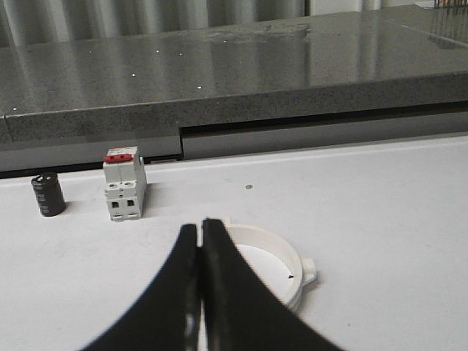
I'd like the distance from the camera to the black cylinder. Round it. Answer in a sentence.
I'd estimate 49 cm.
Along its longest axis, how long is the black cylinder? Round it. Answer in a sentence.
I'd put the black cylinder at 5 cm.
